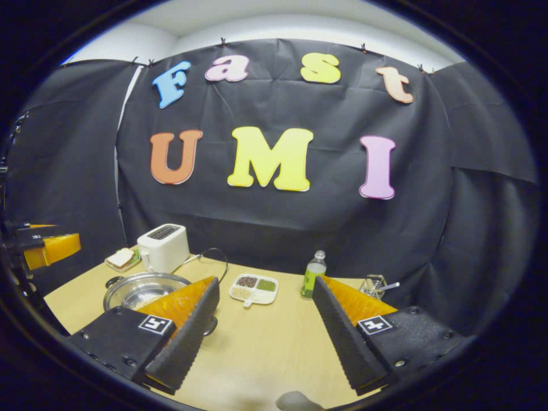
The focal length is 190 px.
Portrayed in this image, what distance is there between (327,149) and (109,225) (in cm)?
125.3

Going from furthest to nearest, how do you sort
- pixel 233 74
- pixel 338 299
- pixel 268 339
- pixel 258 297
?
1. pixel 233 74
2. pixel 258 297
3. pixel 268 339
4. pixel 338 299

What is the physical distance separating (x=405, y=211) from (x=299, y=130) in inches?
25.08

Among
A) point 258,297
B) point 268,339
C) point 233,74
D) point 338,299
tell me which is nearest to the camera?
point 338,299

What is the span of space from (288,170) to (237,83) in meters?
0.568

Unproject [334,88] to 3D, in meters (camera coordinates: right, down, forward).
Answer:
(0.297, -0.631, 0.671)

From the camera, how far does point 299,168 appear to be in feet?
2.489

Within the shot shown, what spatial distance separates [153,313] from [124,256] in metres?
0.760

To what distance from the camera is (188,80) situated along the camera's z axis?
702mm

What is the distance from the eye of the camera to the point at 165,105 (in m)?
0.748

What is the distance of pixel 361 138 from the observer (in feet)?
2.272

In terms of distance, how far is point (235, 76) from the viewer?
0.686 m

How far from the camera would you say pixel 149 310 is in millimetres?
75

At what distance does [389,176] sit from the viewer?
685 mm

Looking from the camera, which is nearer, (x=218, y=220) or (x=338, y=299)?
(x=338, y=299)

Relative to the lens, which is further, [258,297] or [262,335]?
[258,297]

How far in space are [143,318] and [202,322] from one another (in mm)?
42

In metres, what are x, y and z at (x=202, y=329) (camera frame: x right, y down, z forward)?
(-0.045, 0.092, 0.086)

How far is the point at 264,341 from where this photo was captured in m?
0.358

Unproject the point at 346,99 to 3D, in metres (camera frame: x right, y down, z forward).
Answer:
(0.343, -0.561, 0.674)

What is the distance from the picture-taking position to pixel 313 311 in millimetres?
487

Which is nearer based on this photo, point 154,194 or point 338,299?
point 338,299

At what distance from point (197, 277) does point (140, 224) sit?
57.7 cm
